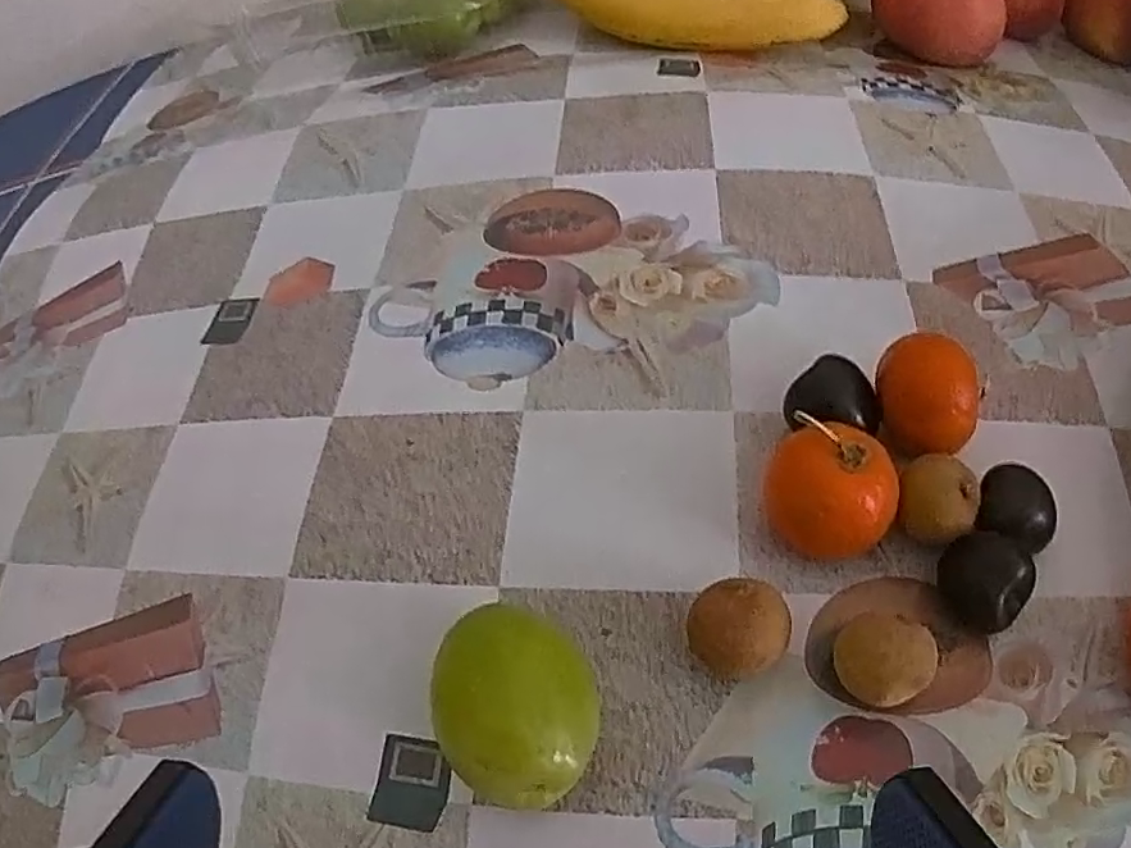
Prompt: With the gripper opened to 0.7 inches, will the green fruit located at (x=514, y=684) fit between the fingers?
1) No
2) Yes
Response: 1

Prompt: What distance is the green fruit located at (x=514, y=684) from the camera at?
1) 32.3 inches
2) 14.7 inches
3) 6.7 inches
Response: 3

